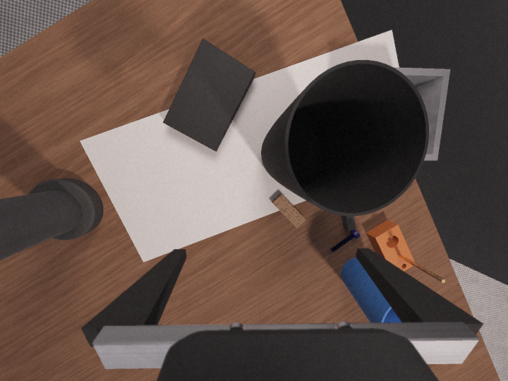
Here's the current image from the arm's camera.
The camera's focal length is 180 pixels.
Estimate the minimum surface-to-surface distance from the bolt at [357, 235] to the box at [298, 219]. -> 0.072 metres
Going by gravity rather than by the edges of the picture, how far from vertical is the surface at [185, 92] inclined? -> 90 degrees
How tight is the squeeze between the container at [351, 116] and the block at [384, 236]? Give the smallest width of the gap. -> 0.148 metres
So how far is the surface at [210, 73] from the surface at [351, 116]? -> 0.190 metres
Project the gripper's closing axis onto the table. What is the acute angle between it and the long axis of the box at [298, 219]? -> 46 degrees
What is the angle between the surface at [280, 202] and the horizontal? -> 1 degree
